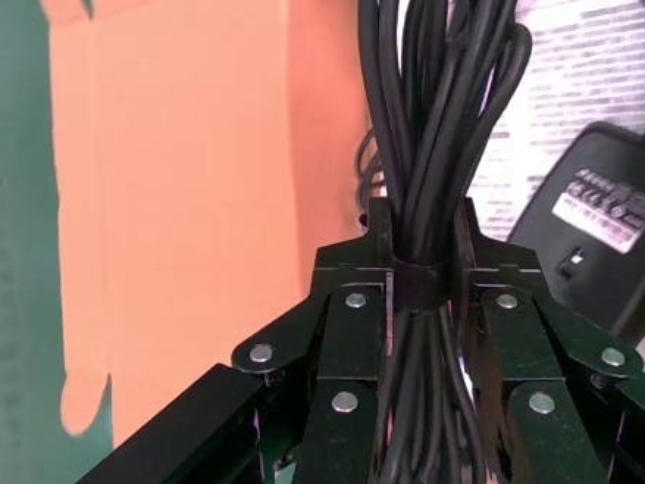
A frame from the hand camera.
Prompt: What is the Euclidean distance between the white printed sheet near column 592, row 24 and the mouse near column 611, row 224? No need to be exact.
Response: Approximately 8cm

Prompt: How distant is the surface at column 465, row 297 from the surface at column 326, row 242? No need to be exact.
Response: Approximately 18cm

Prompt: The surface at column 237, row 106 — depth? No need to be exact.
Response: Approximately 32cm

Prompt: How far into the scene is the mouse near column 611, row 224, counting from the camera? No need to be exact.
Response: Approximately 21cm

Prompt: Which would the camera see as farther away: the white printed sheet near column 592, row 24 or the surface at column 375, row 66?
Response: The white printed sheet near column 592, row 24

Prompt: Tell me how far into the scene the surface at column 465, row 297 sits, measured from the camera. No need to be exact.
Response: Approximately 13cm

